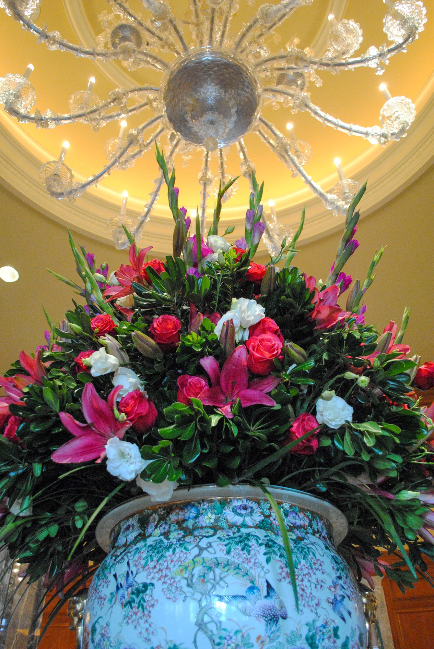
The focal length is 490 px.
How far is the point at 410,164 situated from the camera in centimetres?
367

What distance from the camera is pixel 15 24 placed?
3158mm

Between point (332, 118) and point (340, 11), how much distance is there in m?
1.41

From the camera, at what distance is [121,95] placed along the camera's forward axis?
203 cm

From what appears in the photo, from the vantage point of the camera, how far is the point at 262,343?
553mm

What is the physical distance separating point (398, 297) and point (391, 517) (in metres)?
4.13

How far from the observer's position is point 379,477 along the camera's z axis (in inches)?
21.8

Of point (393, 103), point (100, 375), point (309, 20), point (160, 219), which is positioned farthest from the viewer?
point (160, 219)

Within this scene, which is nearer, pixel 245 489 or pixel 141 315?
pixel 245 489

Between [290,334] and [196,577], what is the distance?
321mm

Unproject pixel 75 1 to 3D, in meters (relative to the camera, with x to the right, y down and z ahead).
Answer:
(-0.85, -1.93, 2.94)

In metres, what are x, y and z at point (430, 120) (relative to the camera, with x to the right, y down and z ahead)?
(1.50, -1.42, 3.45)

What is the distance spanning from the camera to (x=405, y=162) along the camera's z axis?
3701 millimetres

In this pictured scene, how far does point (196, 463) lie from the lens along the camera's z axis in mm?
520

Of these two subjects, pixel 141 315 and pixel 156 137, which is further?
pixel 156 137

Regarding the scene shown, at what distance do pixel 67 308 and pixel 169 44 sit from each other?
10.5ft

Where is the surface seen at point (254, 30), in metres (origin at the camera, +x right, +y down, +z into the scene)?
(0.16, -1.24, 2.09)

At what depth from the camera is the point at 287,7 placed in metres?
1.78

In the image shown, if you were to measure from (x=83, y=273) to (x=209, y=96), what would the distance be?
115 cm

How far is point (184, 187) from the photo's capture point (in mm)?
4320

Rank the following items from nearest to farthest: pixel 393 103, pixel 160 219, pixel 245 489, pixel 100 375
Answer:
pixel 245 489 < pixel 100 375 < pixel 393 103 < pixel 160 219

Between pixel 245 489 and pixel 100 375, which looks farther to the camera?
pixel 100 375

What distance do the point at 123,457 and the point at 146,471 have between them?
1.1 inches
